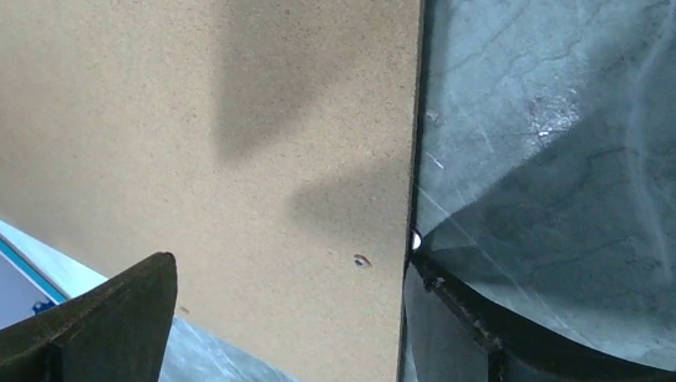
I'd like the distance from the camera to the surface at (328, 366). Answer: 230 mm or so.
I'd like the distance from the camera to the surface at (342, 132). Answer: 122 mm or so.
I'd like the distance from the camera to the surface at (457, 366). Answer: 97 mm or so.
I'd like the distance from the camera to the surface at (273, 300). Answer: 210 mm or so.
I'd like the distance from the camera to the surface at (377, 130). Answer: 116 mm or so.
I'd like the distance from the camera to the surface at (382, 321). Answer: 173 mm or so.
